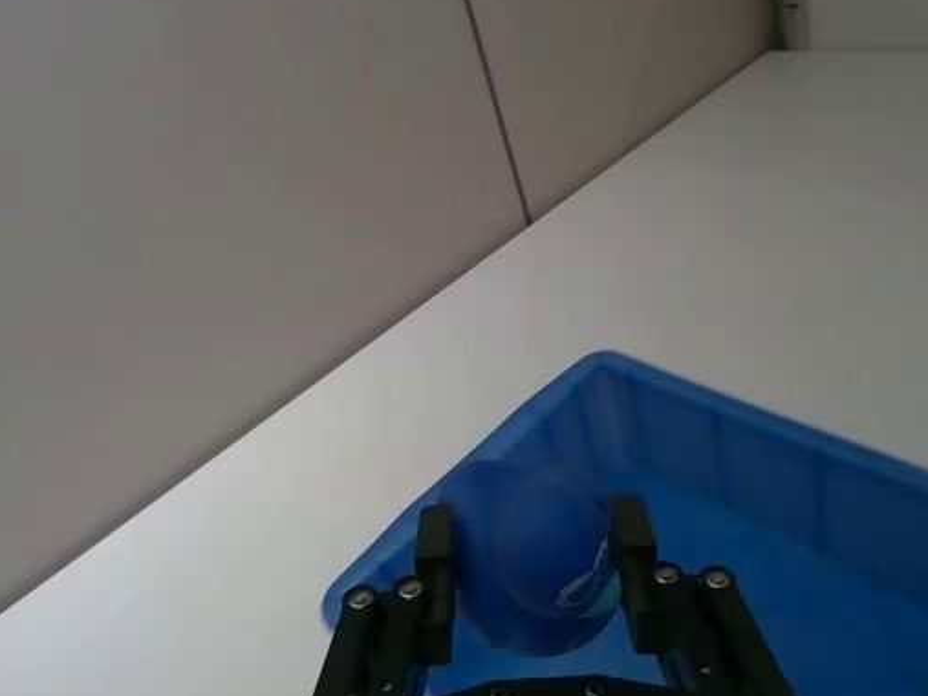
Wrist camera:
Teleop here, how wide is the doll seen at (526, 563) so I can set the jaws?
32 mm
How far into the scene is the doll seen at (526, 563), counting from the camera?
148 mm
